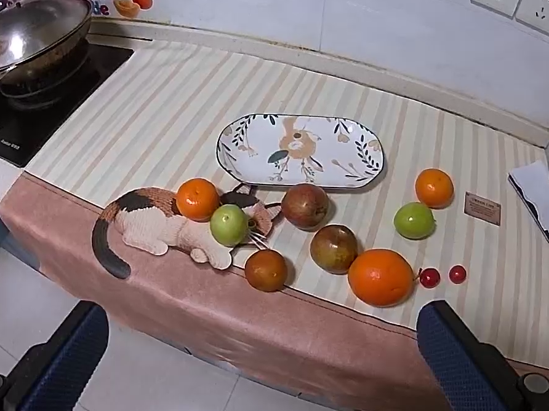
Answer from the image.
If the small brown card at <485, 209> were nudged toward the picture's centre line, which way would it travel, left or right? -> left
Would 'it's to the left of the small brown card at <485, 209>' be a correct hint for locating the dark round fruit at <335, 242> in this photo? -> yes
